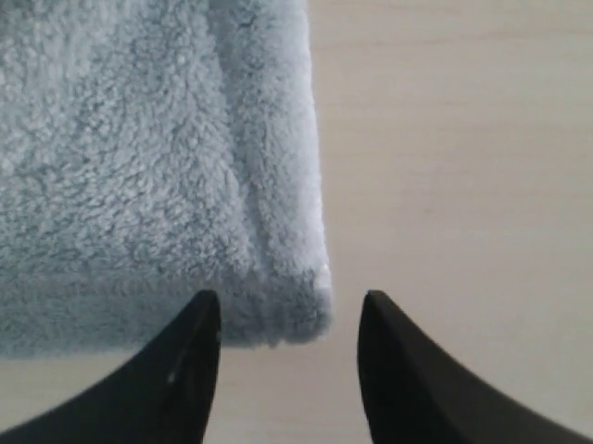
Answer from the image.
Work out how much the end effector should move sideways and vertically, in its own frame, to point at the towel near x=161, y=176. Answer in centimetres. left: 3.5 centimetres / up: 3.5 centimetres
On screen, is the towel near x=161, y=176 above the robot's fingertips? yes
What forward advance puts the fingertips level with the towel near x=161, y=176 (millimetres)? 16 millimetres
